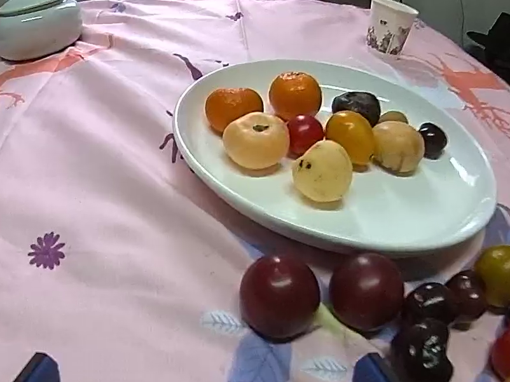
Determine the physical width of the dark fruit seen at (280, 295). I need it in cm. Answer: A gripper closing on the dark fruit seen at (280, 295) needs an opening of about 4 cm.
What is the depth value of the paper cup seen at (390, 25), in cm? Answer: The paper cup seen at (390, 25) is at a depth of 43 cm.
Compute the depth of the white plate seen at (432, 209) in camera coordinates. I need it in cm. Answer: In this image, the depth of the white plate seen at (432, 209) is roughly 25 cm.
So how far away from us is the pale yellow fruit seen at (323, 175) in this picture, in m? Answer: Relative to the camera, the pale yellow fruit seen at (323, 175) sits at a depth of 0.24 m.
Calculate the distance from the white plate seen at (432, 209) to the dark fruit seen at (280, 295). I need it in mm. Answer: Measured in 3D, the distance from the white plate seen at (432, 209) to the dark fruit seen at (280, 295) is 159 mm.
